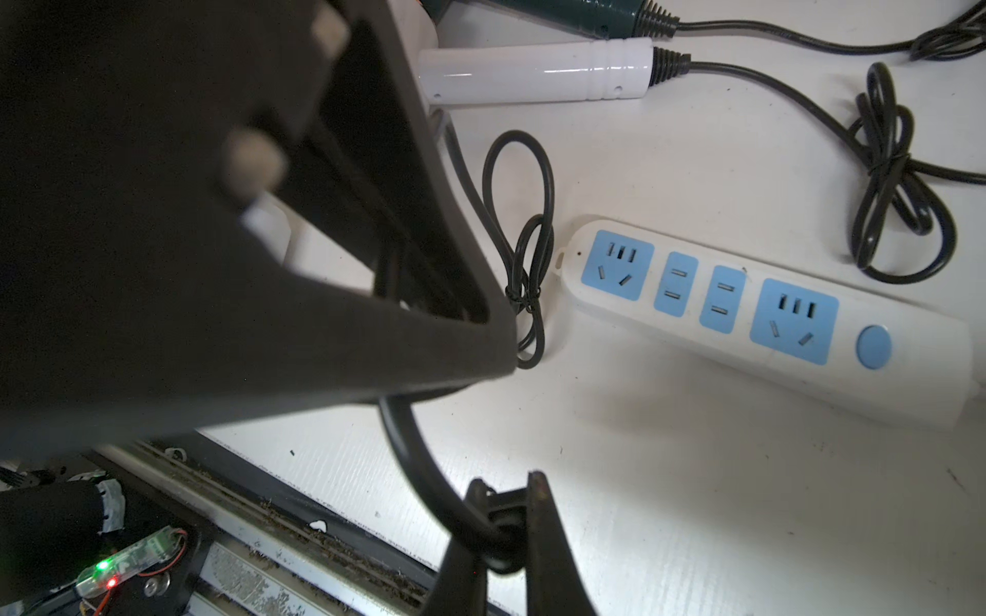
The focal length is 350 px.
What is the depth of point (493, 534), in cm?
7.7
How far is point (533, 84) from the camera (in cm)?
24.4
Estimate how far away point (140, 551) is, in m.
0.22
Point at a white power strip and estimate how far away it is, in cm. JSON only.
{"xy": [854, 347], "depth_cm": 16.7}
